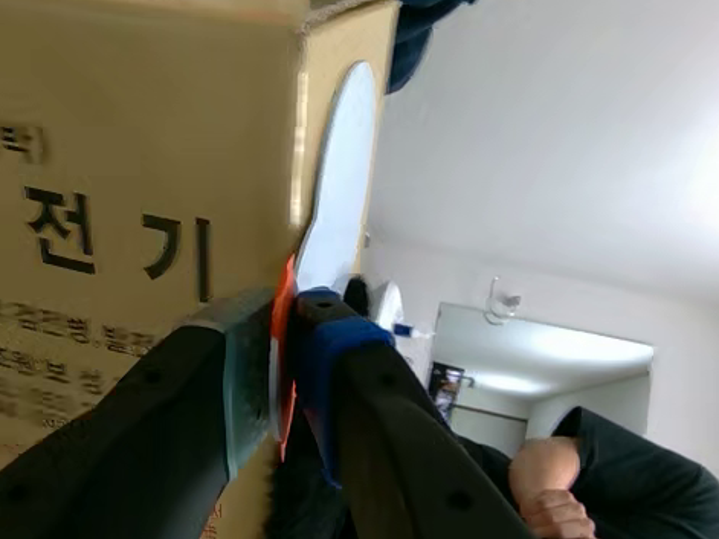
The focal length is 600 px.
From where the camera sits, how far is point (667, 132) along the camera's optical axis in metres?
1.45

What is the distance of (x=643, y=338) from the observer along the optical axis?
2.40 meters

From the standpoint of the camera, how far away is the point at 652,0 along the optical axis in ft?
3.66

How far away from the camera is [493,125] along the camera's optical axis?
5.314ft

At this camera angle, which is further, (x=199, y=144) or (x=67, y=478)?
(x=199, y=144)

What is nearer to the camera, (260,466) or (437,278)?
(260,466)

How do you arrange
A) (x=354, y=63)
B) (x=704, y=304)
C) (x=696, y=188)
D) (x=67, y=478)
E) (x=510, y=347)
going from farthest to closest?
(x=510, y=347), (x=704, y=304), (x=696, y=188), (x=354, y=63), (x=67, y=478)

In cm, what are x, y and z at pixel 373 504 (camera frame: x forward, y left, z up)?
(7.9, -0.2, -3.2)

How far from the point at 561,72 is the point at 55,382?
139.8cm

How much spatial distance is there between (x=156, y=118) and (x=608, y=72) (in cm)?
139.7

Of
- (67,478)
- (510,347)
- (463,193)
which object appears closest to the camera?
(67,478)

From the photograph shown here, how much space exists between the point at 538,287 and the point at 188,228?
252.7 cm

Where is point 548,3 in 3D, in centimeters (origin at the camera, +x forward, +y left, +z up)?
(118.6, -36.8, 51.8)

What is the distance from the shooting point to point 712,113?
1346 mm

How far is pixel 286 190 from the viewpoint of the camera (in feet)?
0.37

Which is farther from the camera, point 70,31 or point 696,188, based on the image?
point 696,188

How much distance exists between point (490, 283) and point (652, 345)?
682 mm

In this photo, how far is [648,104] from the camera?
4.510ft

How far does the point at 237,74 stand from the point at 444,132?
5.475 ft

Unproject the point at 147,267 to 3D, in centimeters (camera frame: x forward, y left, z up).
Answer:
(12.8, 4.6, 0.0)

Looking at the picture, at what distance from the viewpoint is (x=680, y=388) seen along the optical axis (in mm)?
2331

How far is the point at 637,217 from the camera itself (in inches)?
73.59

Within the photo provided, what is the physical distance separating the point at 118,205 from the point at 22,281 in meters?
0.04
